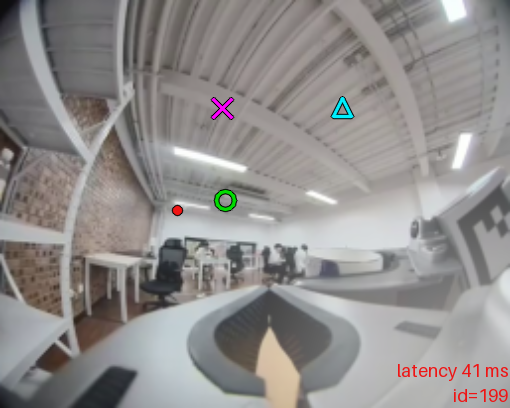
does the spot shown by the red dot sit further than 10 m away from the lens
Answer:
no
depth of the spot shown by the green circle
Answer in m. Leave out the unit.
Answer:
4.42
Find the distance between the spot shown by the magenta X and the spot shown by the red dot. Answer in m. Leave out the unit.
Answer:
3.48
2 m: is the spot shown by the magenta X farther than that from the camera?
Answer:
no
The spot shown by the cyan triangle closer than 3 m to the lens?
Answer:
yes
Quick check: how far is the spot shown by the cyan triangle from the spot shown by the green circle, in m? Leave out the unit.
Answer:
3.75
